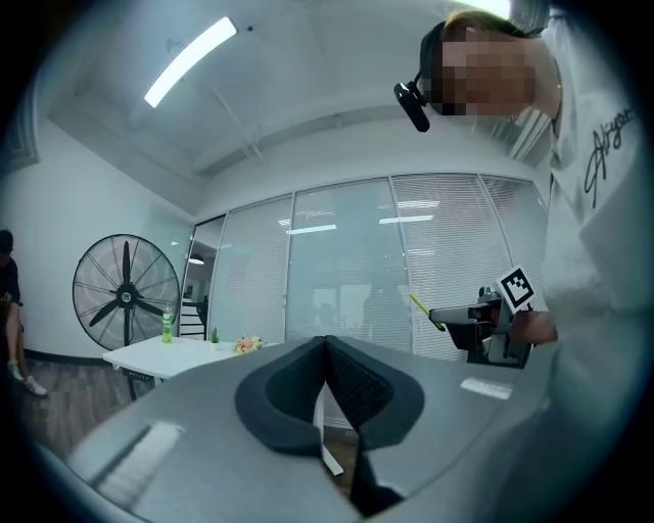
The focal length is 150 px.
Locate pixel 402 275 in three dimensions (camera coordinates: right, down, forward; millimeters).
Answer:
(622, 134, 1229)

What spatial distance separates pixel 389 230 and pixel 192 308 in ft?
9.857

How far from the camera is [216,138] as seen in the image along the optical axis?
1850mm

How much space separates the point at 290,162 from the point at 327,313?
2.116m

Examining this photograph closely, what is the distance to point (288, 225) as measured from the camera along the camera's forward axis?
5.559 feet

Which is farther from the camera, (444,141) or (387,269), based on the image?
(444,141)

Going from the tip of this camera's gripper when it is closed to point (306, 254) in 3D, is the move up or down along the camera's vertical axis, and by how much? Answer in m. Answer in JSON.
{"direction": "up", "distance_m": 0.100}

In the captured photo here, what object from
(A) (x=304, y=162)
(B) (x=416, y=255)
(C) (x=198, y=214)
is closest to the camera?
(B) (x=416, y=255)

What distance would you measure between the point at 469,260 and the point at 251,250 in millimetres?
2275

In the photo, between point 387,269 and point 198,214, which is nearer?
point 387,269

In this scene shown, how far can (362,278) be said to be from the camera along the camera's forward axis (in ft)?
4.283

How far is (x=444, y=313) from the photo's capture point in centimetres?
25.9

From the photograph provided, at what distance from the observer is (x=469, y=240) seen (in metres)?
1.145

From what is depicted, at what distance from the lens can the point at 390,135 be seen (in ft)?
5.775

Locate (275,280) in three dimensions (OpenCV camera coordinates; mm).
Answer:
(-544, 214, 1520)

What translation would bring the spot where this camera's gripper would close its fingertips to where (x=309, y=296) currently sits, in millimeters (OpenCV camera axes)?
(-186, 287, 1263)

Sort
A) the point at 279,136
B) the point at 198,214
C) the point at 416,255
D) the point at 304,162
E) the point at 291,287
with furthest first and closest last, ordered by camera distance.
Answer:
the point at 198,214
the point at 279,136
the point at 304,162
the point at 291,287
the point at 416,255

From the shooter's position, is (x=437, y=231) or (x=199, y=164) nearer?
(x=437, y=231)

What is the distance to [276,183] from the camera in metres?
1.963

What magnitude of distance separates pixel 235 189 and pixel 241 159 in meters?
0.841

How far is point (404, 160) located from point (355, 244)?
1262 millimetres

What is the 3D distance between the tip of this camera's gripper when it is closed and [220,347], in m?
0.993

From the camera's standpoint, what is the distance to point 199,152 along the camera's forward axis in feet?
6.554

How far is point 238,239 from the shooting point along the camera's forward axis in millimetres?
1853

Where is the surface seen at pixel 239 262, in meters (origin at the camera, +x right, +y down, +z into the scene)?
(-1.086, 0.031, 1.729)

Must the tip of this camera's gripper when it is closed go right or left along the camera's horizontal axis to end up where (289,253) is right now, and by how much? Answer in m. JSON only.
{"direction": "left", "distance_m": 0.410}

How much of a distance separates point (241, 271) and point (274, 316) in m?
0.704
